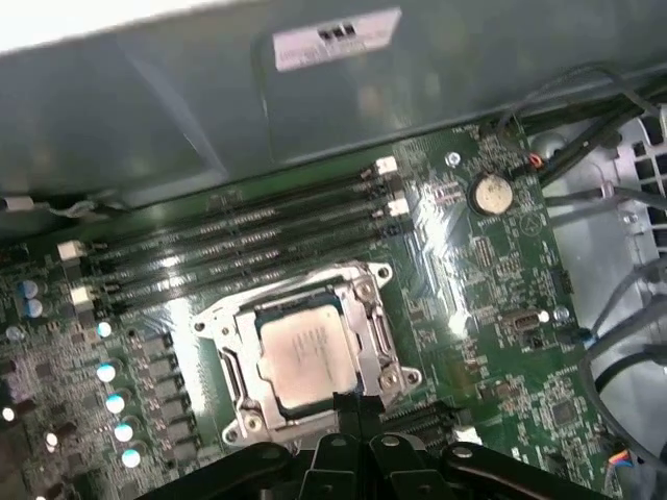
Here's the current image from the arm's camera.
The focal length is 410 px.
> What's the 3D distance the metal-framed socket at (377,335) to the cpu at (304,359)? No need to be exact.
Estimated: 0.04 m.
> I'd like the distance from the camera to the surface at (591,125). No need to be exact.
Close to 0.24 m.
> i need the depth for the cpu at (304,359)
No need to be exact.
Roughly 0.20 m.
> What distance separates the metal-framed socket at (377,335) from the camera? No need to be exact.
Roughly 0.21 m.
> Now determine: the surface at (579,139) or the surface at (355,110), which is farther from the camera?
It would be the surface at (579,139).
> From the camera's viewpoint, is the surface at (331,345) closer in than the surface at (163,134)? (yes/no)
No
